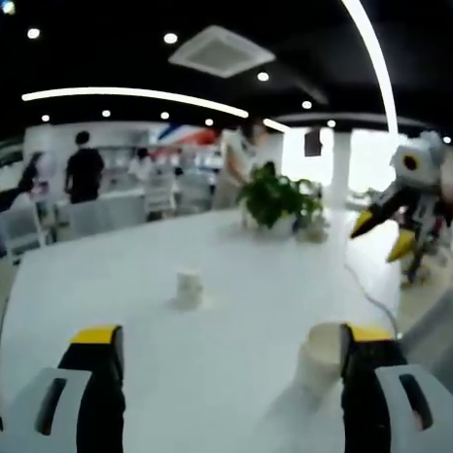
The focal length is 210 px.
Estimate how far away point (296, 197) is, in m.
0.828
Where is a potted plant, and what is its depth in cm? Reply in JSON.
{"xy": [275, 199], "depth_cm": 82.4}
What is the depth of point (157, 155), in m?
4.867
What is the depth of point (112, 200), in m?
1.005
